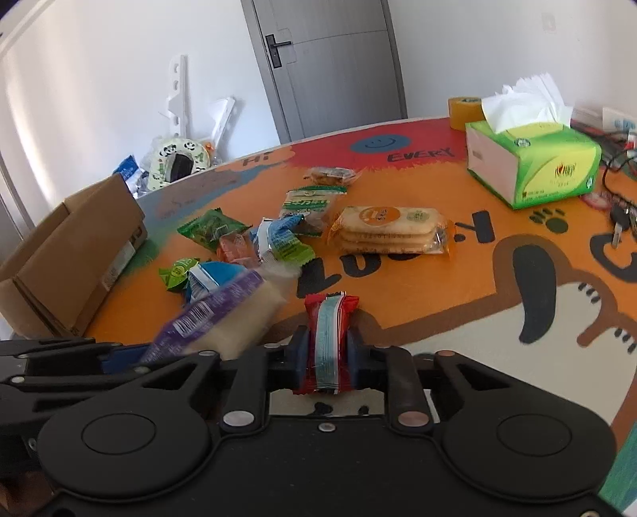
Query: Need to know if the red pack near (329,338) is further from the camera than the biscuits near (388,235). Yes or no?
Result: No.
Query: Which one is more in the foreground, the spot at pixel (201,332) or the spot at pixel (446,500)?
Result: The spot at pixel (446,500).
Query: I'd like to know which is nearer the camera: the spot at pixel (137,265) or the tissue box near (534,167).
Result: The tissue box near (534,167).
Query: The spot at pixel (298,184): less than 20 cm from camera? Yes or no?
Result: No.
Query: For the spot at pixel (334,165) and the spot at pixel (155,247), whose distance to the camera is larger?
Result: The spot at pixel (334,165).
